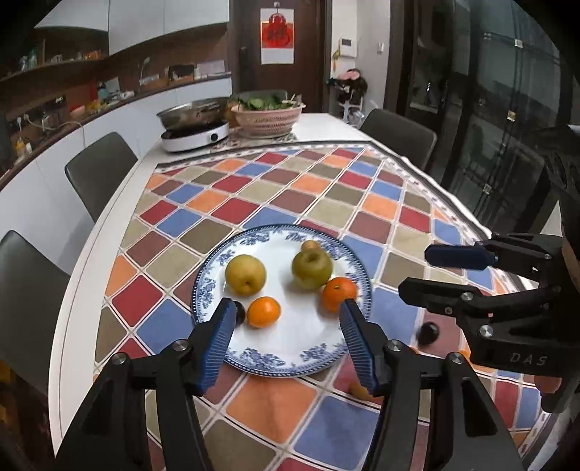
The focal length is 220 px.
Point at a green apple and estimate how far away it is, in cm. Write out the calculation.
Position in the image: (311, 269)
Edge pixels: (307, 249), (318, 288)
Size in the image = √((318 − 307)² + (288 − 249)²) = 41 px
True size ≈ 4.6 cm
Distance = focal length × true size ÷ size in the image = 220 × 4.6 ÷ 41 = 24.7 cm
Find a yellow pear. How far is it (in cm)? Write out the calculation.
Position in the image: (245, 274)
Edge pixels: (224, 275), (266, 275)
Size in the image = 266 − 224 = 42 px
True size ≈ 4.7 cm
Distance = focal length × true size ÷ size in the image = 220 × 4.7 ÷ 42 = 24.6 cm
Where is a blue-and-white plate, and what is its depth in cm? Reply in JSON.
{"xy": [254, 357], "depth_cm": 20.1}
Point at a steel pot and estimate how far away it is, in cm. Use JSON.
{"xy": [194, 122], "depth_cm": 57.5}
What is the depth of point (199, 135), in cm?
58.9
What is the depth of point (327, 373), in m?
0.198
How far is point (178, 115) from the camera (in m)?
0.552
